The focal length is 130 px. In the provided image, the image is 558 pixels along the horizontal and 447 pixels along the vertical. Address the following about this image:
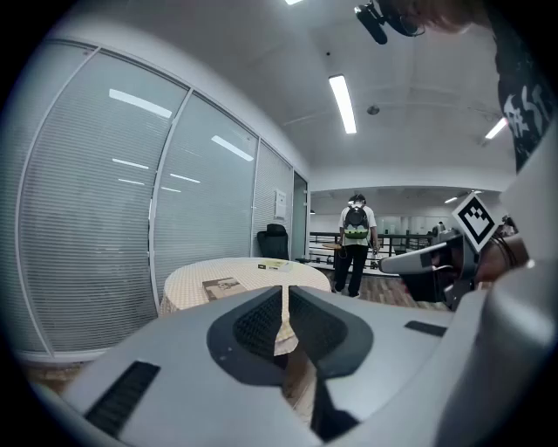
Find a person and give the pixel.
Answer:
[356, 244]

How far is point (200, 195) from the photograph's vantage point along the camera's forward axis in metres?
1.094

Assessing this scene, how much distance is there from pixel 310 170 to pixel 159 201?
137.16 inches

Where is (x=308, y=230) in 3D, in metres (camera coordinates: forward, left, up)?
(3.387, -0.727, -0.199)

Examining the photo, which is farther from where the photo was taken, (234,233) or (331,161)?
(331,161)

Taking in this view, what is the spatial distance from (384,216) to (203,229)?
4645mm

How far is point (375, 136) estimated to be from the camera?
234.4cm

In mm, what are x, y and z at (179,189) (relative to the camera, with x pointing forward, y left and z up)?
(920, 838, 277)

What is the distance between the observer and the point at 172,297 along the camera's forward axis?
0.408 meters

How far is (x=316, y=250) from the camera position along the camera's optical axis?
3588 millimetres

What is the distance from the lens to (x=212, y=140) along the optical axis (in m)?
1.134

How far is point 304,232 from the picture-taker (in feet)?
11.132

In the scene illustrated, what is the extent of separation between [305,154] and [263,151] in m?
1.840

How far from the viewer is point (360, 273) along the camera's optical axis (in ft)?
6.009

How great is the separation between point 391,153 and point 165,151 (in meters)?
4.154

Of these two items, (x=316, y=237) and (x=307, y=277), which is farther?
(x=316, y=237)

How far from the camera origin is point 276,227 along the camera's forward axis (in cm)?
184.3

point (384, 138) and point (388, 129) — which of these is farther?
point (384, 138)
